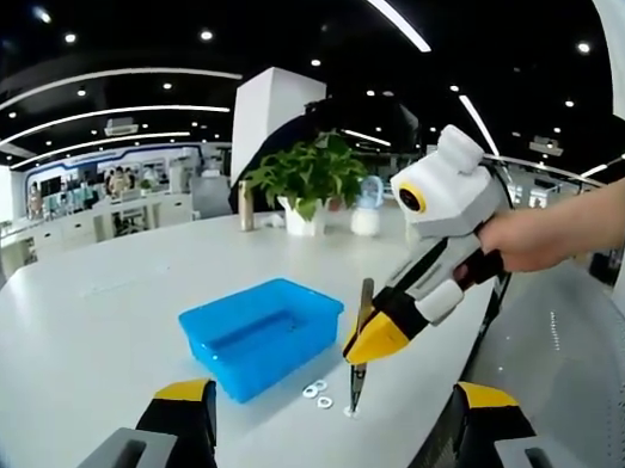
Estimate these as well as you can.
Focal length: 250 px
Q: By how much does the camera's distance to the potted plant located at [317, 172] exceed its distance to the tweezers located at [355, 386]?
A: 22.0 inches
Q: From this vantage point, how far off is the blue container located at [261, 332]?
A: 12.4 inches
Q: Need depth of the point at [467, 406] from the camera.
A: 2.6 inches
